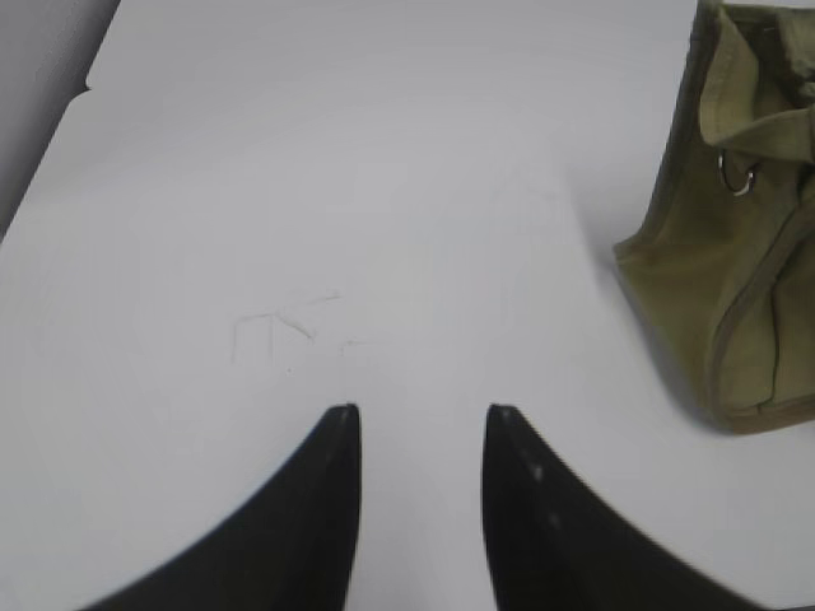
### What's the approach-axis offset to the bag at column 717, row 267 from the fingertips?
About 24.7 cm

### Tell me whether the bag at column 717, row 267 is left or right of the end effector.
Right

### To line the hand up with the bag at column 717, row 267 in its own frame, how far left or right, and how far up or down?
17.5 cm right / 4.5 cm down

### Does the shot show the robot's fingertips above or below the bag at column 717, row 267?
Below

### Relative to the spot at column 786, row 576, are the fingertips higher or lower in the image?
Higher

